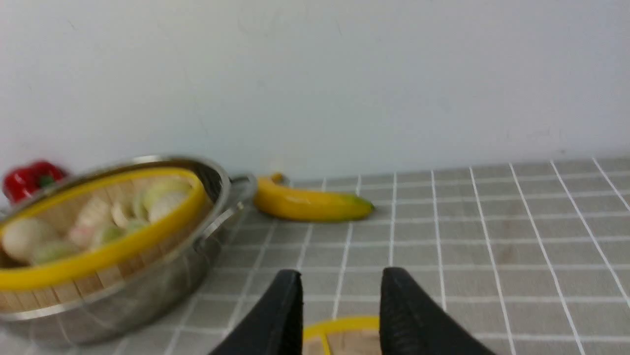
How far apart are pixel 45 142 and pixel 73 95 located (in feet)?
0.343

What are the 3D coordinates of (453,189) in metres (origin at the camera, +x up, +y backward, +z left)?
(-0.004, -0.528, -0.152)

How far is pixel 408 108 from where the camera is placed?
0.544 meters

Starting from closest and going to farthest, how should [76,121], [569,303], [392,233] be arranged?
[569,303] < [392,233] < [76,121]

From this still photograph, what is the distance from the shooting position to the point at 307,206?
50.6 centimetres

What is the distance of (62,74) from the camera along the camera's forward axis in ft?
1.918

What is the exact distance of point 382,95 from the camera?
54.0cm

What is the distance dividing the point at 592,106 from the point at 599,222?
0.157m

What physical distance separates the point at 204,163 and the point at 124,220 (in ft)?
0.352

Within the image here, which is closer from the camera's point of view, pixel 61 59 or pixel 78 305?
pixel 78 305

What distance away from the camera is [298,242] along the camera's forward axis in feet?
1.615

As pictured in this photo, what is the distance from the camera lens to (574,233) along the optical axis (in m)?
0.422

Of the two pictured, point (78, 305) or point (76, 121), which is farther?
point (76, 121)

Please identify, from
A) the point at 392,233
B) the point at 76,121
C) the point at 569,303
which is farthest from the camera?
the point at 76,121

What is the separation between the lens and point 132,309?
1.290 feet

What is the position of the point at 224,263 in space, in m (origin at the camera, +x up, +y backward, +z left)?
(-0.084, -0.488, 0.109)

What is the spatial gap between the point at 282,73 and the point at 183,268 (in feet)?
0.857

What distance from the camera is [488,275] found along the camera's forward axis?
0.396 m

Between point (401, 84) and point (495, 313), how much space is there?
0.929 feet

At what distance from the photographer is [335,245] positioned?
18.68 inches

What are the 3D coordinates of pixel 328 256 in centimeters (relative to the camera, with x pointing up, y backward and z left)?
(-7.3, -46.2, -0.4)

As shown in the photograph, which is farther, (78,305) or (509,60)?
(509,60)

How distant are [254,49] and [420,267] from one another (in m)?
0.314
